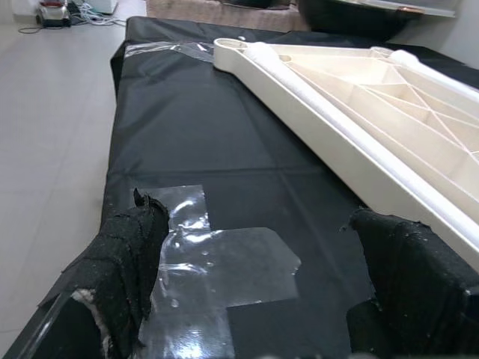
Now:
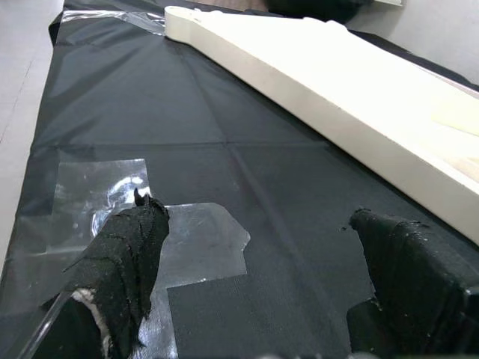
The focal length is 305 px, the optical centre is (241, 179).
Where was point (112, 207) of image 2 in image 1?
[176, 230]
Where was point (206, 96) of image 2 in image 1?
[255, 122]
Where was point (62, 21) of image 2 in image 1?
[125, 56]
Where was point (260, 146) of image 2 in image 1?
[307, 171]
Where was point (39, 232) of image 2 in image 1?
hidden
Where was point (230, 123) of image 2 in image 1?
[278, 149]
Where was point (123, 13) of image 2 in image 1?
[178, 45]
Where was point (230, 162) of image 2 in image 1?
[280, 188]
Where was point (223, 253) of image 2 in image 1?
[275, 277]
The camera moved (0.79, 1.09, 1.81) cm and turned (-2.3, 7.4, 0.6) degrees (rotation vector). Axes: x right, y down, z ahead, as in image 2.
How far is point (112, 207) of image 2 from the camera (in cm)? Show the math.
Same point in image 1: (176, 230)
Lens distortion: small
With the camera's turn undone = (176, 230) rotated by (2.3, -7.4, -0.6) degrees = (134, 220)
Shift in x = 134 - 112 = 22 px
Pixels from centre = 134 - 241 = -107 px
Depth = (focal length * move right - pixels from centre * move ahead) / shift = (305 * 0.79 - (-107) * 1.81) / 22 = (240.95 - (-193.67)) / 22 = 434.62 / 22 = 19.8 cm
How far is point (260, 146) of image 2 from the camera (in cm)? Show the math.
Same point in image 1: (307, 171)
Lens distortion: small
With the camera's turn undone = (307, 171) rotated by (2.3, -7.4, -0.6) degrees = (267, 159)
Shift in y = 159 - 146 = 13 px
Pixels from centre = 159 - 179 = -20 px
Depth = (focal length * move down - pixels from centre * move ahead) / shift = (305 * 1.09 - (-20) * 1.81) / 13 = (332.45 - (-36.2)) / 13 = 368.65 / 13 = 28.4 cm
